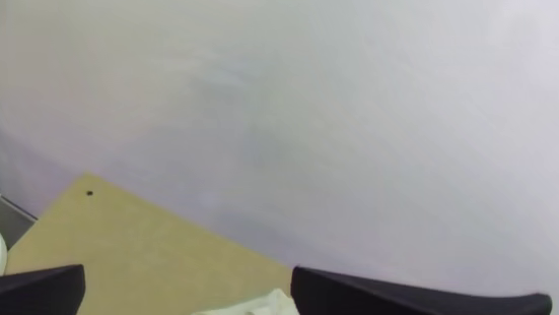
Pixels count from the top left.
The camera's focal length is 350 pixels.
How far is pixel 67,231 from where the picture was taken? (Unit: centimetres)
28.9 cm
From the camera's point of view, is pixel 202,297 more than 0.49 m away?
nope
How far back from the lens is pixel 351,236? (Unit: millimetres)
479 mm
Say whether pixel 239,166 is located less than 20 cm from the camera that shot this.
nope
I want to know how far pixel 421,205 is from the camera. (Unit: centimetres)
43.0 cm
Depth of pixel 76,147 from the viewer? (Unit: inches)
20.3 in
